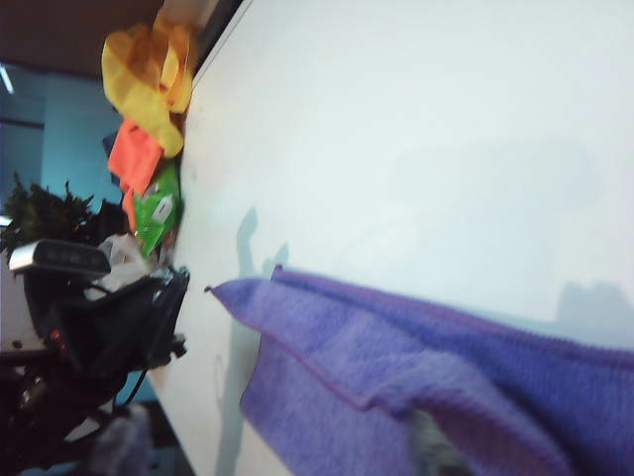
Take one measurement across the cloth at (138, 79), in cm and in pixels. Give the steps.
Real size ≈ 14.2 cm
Opposite edges: (102, 74), (191, 88)
Size in pixels = √((191 − 102)² + (88 − 74)²) = 90 px
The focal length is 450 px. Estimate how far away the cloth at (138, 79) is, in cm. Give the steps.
Distance = focal length × real size ÷ size in pixels = 450 × 14.2 ÷ 90 = 71.0 cm
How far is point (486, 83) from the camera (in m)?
0.186
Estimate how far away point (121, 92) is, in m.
0.748
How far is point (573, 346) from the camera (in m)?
0.138
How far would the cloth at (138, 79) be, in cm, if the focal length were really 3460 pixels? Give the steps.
Distance = focal length × real size ÷ size in pixels = 3460 × 14.2 ÷ 90 = 545.9 cm
